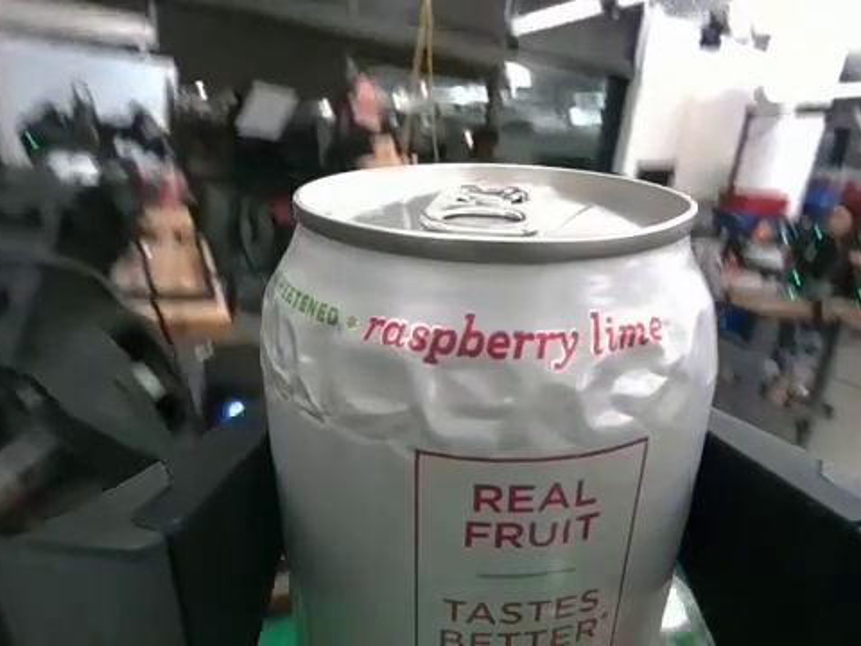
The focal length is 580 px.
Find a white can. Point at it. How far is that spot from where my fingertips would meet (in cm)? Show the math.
Where the fingertips would meet: at (484, 416), depth ≈ 10.9 cm
White can: at (490, 323), depth ≈ 6.0 cm
Forward = object depth - fingertip depth = 6.0 - 10.9 = -4.9 cm
Right of the fingertips ≈ -0.4 cm
Down from the fingertips ≈ -1.8 cm
Straight-line distance = sqrt(forward^2 + right^2 + down^2) = sqrt((-4.9)^2 + (-0.4)^2 + (-1.8)^2) = 5.2 cm
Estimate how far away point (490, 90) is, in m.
4.837
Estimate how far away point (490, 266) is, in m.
0.061
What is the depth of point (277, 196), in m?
4.363
